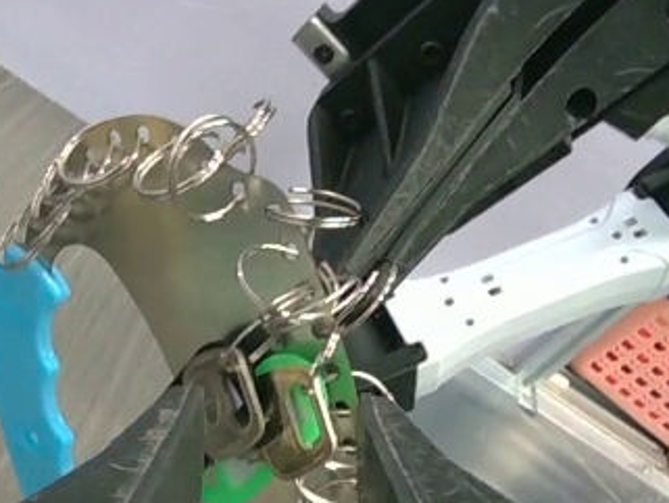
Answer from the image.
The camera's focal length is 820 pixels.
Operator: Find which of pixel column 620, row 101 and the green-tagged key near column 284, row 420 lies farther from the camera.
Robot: pixel column 620, row 101
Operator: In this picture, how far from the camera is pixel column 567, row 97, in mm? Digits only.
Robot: 208
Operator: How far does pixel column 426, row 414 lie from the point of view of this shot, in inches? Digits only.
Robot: 29.2
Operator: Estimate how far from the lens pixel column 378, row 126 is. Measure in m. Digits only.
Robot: 0.215
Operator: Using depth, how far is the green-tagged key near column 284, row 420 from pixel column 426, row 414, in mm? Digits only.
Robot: 585
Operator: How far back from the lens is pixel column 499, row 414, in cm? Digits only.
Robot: 81.4
